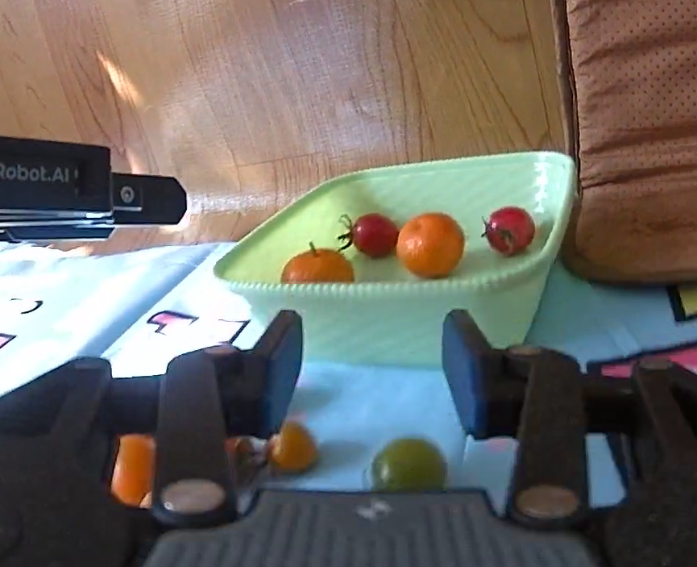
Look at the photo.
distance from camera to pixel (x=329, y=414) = 26 centimetres
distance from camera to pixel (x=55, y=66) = 52 centimetres
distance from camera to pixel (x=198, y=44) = 45 centimetres
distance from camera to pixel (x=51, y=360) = 37 centimetres
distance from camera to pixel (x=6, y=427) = 7 centimetres
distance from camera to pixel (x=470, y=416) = 11 centimetres
